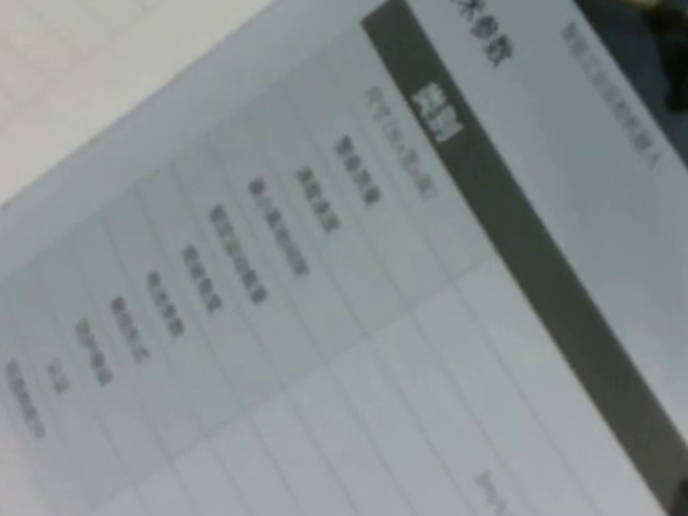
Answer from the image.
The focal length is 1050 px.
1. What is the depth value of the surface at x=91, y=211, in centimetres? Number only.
19.2
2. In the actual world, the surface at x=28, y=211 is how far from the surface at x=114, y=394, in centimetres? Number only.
3.8
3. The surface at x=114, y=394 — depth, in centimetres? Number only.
18.7
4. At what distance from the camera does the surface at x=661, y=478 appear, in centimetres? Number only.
15.9
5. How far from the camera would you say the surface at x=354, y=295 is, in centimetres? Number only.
17.5
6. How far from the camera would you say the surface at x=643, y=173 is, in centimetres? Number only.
16.3
